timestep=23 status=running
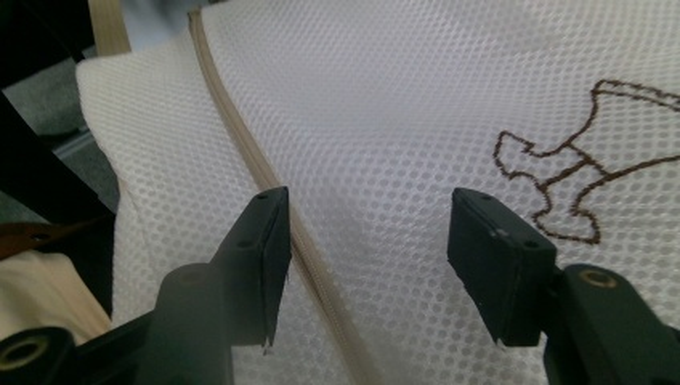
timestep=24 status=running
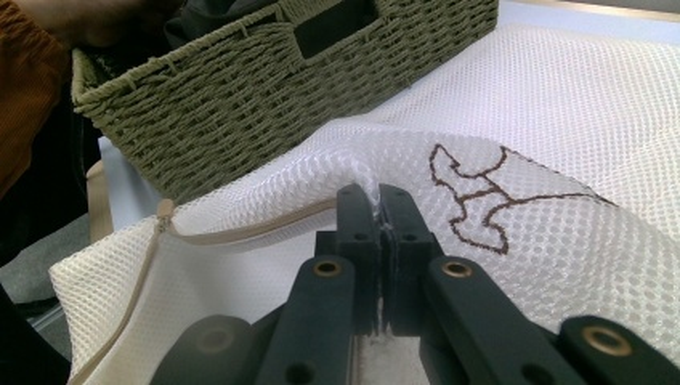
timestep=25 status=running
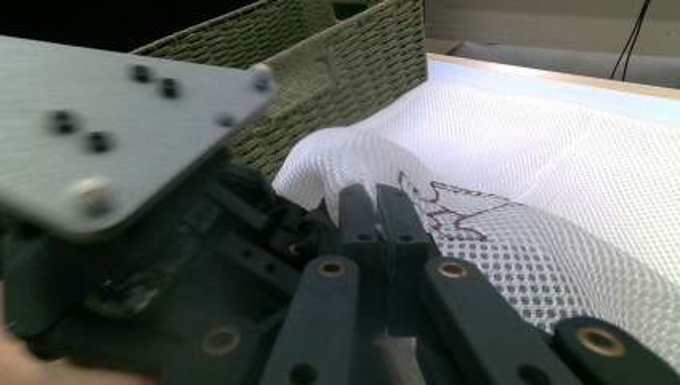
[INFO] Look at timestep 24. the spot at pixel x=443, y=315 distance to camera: 7 cm.
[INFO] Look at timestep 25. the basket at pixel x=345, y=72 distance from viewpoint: 36 cm.
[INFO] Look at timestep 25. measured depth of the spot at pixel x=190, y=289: 9 cm.
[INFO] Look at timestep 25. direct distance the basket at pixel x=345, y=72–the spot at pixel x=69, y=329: 34 cm.
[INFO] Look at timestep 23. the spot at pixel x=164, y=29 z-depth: 23 cm.
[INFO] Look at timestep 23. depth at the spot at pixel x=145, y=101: 19 cm.
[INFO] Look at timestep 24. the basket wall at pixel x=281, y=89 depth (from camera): 28 cm.
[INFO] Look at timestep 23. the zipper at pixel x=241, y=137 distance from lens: 17 cm.
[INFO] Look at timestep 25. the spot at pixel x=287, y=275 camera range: 13 cm.
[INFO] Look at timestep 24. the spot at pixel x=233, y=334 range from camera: 6 cm.
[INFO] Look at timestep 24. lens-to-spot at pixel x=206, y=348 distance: 6 cm.
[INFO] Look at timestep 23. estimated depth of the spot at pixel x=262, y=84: 18 cm.
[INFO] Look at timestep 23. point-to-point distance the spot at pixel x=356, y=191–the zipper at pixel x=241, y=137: 7 cm.
